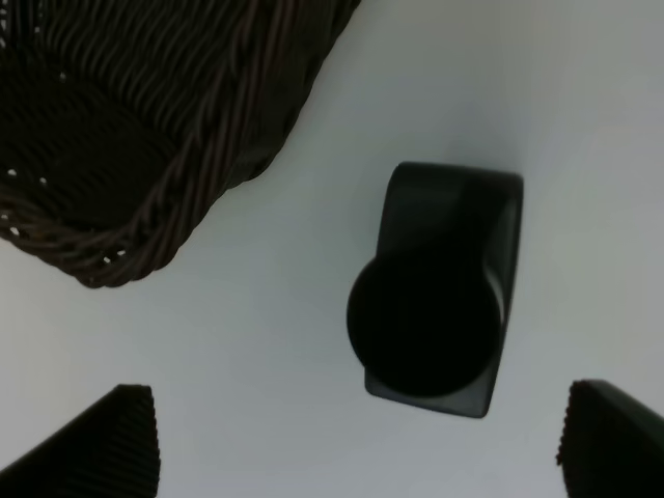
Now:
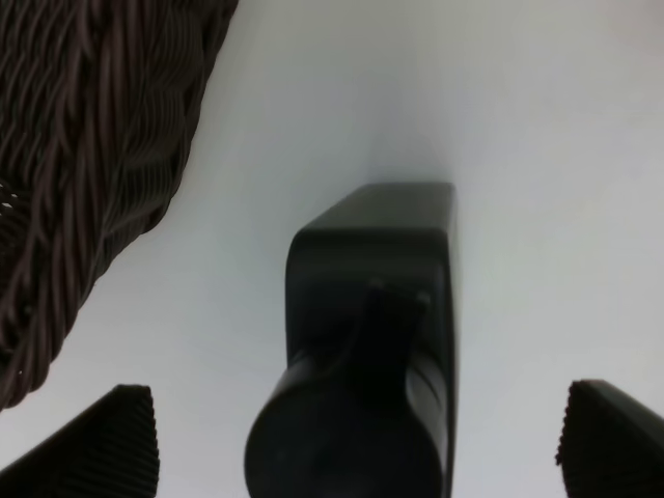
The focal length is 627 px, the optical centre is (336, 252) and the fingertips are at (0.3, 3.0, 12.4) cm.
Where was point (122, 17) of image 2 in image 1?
out of view
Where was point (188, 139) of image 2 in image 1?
[299, 107]
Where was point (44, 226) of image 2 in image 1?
[202, 131]
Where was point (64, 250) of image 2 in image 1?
[213, 152]
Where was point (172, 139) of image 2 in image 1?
[290, 101]
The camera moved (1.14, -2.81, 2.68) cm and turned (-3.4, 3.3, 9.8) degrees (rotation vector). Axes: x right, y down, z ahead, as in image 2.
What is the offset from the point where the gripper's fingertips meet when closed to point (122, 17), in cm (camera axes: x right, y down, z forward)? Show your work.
Same point in image 1: out of view, so can't triangulate
Depth ≈ 12.0 cm
Right of the camera = (x − centre x) × depth / focal length = (122 − 336) × 12.0 / 627 = -4.1 cm
Down from the camera = (y − centre y) × depth / focal length = (17 − 252) × 12.0 / 627 = -4.5 cm
From the fingertips = (right, down, depth) − fingertips = (-4.1, -4.5, 12.0) − (0.3, 3.0, 12.4) = (-4.4, -7.5, -0.4) cm
Would closing now pinch that exact spot? no
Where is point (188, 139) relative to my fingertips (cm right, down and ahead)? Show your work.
Same point in image 1: (299, 107)
Lens distortion: small
Corrected for the turn = (299, 107) rotated by (3.4, -3.3, -9.8) degrees = (234, 78)
Parallax in y = 78 − 139 = -61 px
Pixels from centre = 78 − 252 = -174 px
Depth = (focal length × move down − pixels from centre × move ahead) / parallax = (627 × (-2.81) − (-174) × 2.68) / (-61) = (-1761.87 − (-466.32)) / (-61) = -1295.55 / (-61) = 21.2 cm
Right of the camera = (x − centre x) × depth / focal length = (188 − 336) × 21.2 / 627 = -5.0 cm
Down from the camera = (y − centre y) × depth / focal length = (139 − 252) × 21.2 / 627 = -3.8 cm
From the fingertips = (right, down, depth) − fingertips = (-5.0, -3.8, 21.2) − (0.3, 3.0, 12.4) = (-5.3, -6.8, 8.8) cm
Would closing now pinch that exact spot? no
